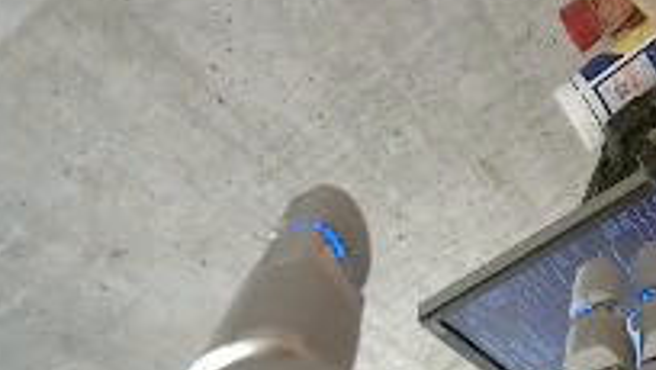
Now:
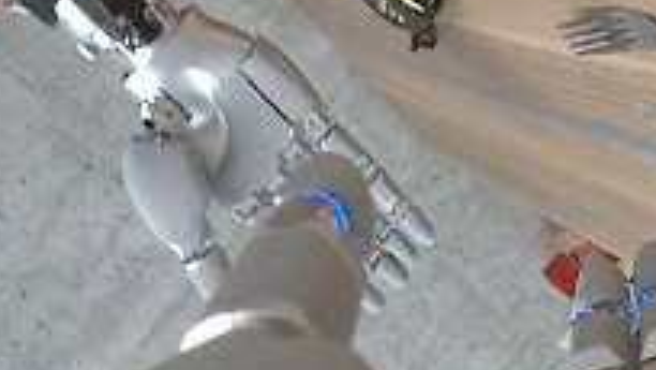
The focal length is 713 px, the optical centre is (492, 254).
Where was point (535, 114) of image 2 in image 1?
out of view
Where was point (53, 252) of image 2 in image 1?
out of view
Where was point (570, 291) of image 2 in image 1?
[581, 42]
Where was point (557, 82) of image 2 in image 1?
out of view
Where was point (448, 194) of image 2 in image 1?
out of view
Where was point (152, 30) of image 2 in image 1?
out of view
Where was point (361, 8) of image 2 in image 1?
out of view
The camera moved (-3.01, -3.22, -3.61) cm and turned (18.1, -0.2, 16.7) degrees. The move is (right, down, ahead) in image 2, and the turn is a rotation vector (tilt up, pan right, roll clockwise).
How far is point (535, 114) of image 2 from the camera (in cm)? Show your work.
In image 1: out of view, so can't triangulate
Depth ≈ 57.3 cm
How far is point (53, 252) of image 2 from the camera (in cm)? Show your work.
In image 1: out of view, so can't triangulate
Depth ≈ 84.9 cm
